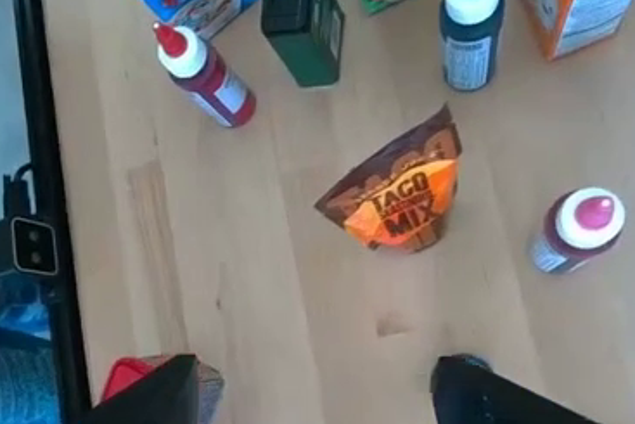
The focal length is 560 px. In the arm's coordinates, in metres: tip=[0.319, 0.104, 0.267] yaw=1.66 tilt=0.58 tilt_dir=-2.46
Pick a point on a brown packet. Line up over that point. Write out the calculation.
Brown packet: at (388, 203)
Going straight down, the gripper lands at: (431, 358)
Gap right in the picture: about -0.016 m
Gap up in the picture: about 0.089 m
Picture right, in the arm's axes = (cos(yaw), sin(yaw)) = (cos(1.66), sin(1.66)) = (-0.089, 0.996)
Picture up, in the arm's axes = (-sin(yaw), cos(yaw)) = (-0.996, -0.089)
Move = gap right * picture right + gap up * picture up = -0.016 * (-0.089, 0.996) + 0.089 * (-0.996, -0.089) = (-0.087, -0.024) m
Target = tip + move = (0.319, 0.104) + (-0.087, -0.024) = (0.232, 0.080) m
Length of the move = sqrt((-0.087)^2 + (-0.024)^2) = 0.090 m
Lined up already (within 0.02 m)? 0.090 >= 0.02, so no
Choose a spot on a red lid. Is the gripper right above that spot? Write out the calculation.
Red lid: at (173, 40)
Going straight down, the gripper lands at: (431, 358)
Gap right in the picture: about -0.135 m
Gap up in the picture: about 0.189 m
Picture right, in the arm's axes = (cos(yaw), sin(yaw)) = (cos(1.66), sin(1.66)) = (-0.089, 0.996)
Picture up, in the arm's axes = (-sin(yaw), cos(yaw)) = (-0.996, -0.089)
Move = gap right * picture right + gap up * picture up = -0.135 * (-0.089, 0.996) + 0.189 * (-0.996, -0.089) = (-0.176, -0.151) m
Target = tip + move = (0.319, 0.104) + (-0.176, -0.151) = (0.143, -0.047) m
Length of the move = sqrt((-0.176)^2 + (-0.151)^2) = 0.232 m
Lined up (within 0.02 m)? 0.232 >= 0.02, so no
